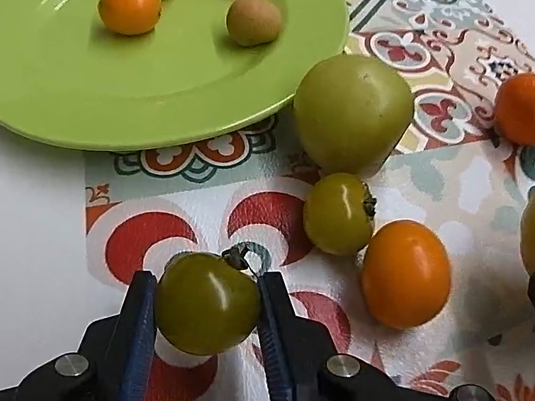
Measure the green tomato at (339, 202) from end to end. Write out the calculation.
Actual span ≈ 2.8 cm
Opposite edges: (335, 254), (342, 173)
Apparent span = √((342 − 335)² + (254 − 173)²) = 81 px
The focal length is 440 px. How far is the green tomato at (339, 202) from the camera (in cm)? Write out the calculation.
Distance from the camera = focal length × actual span / apparent span = 440 × 2.8 / 81 = 15.2 cm
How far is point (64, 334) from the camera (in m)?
0.144
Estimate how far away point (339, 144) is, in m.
0.149
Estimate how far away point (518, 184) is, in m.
0.171
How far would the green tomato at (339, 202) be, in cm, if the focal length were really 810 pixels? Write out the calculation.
Distance from the camera = focal length × actual span / apparent span = 810 × 2.8 / 81 = 28.0 cm
